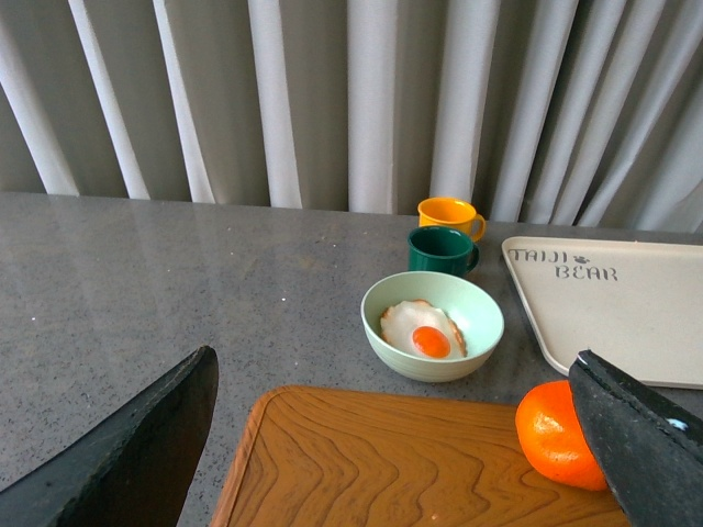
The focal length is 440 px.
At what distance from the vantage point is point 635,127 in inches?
23.23

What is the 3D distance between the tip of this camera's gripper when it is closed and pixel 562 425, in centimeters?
23.3

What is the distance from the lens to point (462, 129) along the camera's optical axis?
1.998ft

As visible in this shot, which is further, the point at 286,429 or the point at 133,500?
the point at 286,429

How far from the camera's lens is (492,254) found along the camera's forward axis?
60.0cm

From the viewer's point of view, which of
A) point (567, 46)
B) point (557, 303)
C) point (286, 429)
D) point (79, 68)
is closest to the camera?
point (286, 429)

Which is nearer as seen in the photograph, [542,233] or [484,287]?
[484,287]

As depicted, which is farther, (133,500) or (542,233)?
(542,233)

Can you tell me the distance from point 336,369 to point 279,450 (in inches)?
4.02

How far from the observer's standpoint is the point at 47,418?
0.361m

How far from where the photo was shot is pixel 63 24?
2.004 feet

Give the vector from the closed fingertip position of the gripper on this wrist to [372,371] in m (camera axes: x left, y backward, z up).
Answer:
(-0.012, -0.308, -0.073)

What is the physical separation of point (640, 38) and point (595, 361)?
58.9 centimetres

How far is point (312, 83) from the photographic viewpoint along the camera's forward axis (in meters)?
0.609

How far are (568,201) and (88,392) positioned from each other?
2.160 ft

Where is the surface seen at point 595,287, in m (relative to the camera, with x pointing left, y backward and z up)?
(-0.300, -0.533, -0.021)

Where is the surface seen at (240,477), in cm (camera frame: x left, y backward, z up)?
(7.8, -30.7, -14.6)

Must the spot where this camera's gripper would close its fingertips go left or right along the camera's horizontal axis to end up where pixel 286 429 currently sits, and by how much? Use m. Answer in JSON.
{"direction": "left", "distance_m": 0.059}

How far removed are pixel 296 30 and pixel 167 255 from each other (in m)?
0.337

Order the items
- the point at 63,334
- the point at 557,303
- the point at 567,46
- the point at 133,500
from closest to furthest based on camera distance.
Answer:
the point at 133,500 < the point at 63,334 < the point at 557,303 < the point at 567,46

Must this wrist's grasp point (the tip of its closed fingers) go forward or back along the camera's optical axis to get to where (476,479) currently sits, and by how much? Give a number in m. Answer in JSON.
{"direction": "forward", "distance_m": 0.205}

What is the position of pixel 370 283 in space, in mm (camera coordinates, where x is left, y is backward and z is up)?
(-24, -530, -16)

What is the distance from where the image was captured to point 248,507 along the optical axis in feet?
0.948

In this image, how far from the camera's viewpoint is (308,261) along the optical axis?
573mm

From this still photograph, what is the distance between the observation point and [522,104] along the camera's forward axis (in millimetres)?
591

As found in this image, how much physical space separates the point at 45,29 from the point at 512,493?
805mm

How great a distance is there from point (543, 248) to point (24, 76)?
77.7 cm
